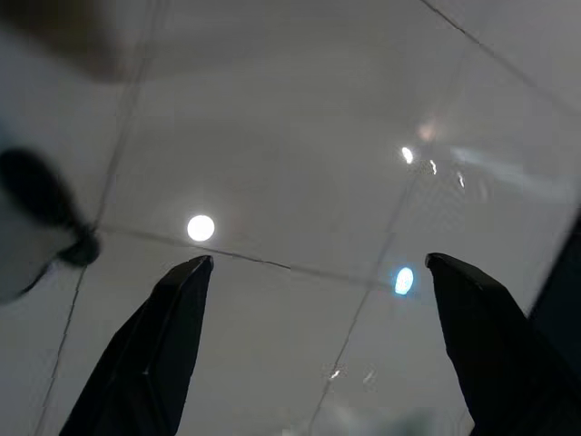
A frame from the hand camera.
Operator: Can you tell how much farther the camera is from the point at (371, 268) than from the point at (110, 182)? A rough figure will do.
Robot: Roughly 24 centimetres farther from the camera.
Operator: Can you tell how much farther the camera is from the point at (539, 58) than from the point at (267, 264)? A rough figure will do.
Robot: Roughly 13 centimetres farther from the camera.
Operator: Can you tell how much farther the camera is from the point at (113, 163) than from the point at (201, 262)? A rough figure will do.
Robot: Roughly 47 centimetres farther from the camera.
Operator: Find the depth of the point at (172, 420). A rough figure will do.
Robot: The depth is 8 centimetres.
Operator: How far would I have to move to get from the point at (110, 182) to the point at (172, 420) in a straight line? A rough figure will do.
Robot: It's about 56 centimetres.
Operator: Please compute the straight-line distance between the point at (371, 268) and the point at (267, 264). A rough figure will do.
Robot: Roughly 24 centimetres in a straight line.
